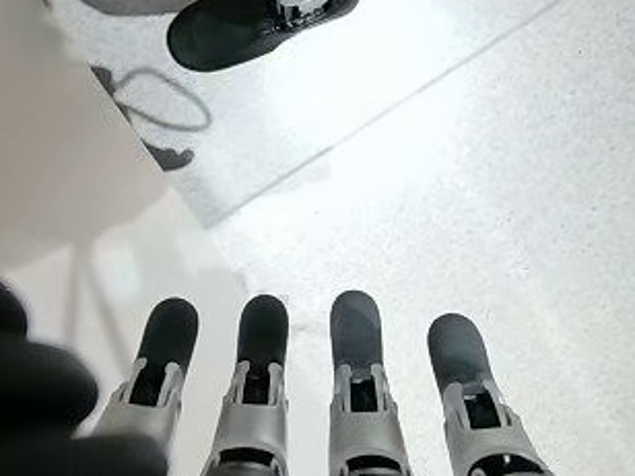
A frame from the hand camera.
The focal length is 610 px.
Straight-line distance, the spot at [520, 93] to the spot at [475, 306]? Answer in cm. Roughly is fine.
21
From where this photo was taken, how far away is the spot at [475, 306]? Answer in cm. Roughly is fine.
62
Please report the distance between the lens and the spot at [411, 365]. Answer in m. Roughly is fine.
0.62
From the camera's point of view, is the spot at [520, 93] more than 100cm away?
No
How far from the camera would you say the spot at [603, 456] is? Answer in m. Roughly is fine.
0.66
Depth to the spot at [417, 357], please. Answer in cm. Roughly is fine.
62
